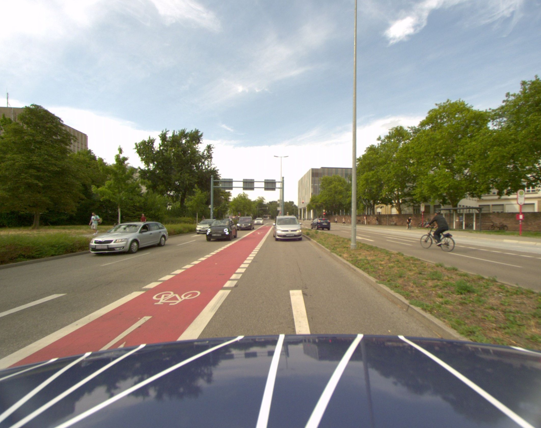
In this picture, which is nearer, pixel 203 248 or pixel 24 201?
pixel 203 248

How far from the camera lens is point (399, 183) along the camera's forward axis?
36.9 metres

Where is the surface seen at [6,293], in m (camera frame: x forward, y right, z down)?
(5.88, -6.29, 1.90)

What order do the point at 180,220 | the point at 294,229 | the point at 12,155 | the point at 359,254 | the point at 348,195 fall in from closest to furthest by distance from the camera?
1. the point at 359,254
2. the point at 294,229
3. the point at 12,155
4. the point at 180,220
5. the point at 348,195

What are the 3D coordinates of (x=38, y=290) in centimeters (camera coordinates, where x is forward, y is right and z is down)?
(604, -572, 190)

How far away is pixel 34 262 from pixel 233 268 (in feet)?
26.3

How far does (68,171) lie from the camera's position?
22.1 meters

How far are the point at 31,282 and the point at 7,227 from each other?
26.9 meters

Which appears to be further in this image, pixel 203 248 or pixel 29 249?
pixel 203 248

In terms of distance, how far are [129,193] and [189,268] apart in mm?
9453

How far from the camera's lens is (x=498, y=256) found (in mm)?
10128

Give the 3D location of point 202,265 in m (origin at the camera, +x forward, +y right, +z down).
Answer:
(8.55, -2.43, 1.88)

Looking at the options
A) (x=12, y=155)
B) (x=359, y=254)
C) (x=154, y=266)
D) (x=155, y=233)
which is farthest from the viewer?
(x=12, y=155)

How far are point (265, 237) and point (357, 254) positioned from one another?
1040 centimetres

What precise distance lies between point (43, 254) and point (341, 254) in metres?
12.1

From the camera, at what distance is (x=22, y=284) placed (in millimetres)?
6709

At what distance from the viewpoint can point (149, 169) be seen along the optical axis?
4043 cm

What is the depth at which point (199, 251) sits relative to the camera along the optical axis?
1208 cm

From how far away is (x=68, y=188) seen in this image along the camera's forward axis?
73.5 ft

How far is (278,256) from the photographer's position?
9.95m

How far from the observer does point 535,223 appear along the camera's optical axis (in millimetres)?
24082

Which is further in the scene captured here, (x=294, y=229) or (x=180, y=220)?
(x=180, y=220)

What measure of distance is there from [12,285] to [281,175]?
1452 inches
